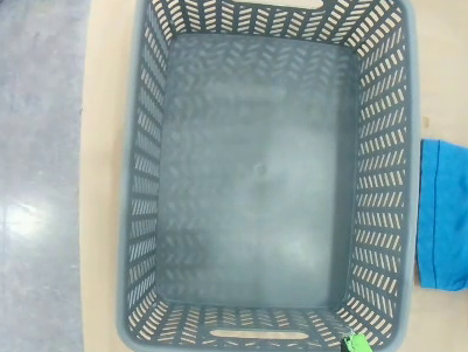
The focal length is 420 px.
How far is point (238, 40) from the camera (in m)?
0.410
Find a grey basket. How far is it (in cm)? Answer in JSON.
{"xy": [272, 176], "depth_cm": 42.1}
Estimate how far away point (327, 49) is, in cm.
41.5
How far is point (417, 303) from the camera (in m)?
0.439
